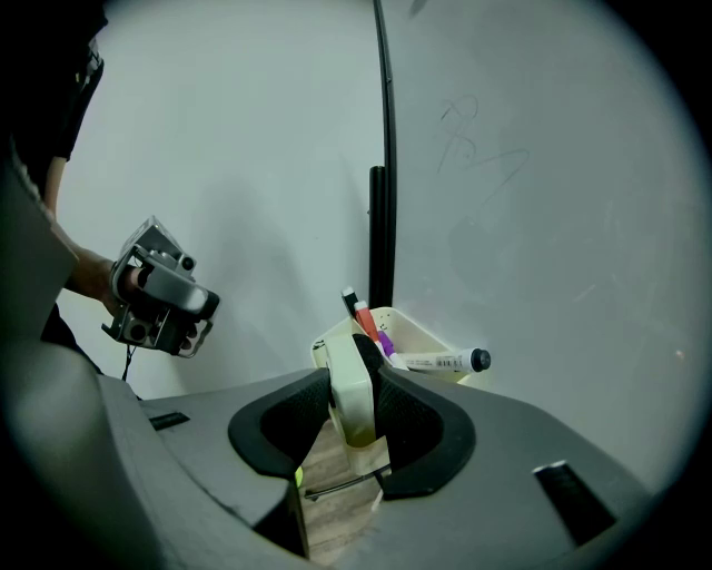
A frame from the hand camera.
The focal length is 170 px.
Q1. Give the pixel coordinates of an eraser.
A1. (x=347, y=402)

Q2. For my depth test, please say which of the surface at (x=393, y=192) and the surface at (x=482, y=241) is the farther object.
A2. The surface at (x=393, y=192)

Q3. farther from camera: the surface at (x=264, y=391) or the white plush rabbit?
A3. I can't spot any white plush rabbit.

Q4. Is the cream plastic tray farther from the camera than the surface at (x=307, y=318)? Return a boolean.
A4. False

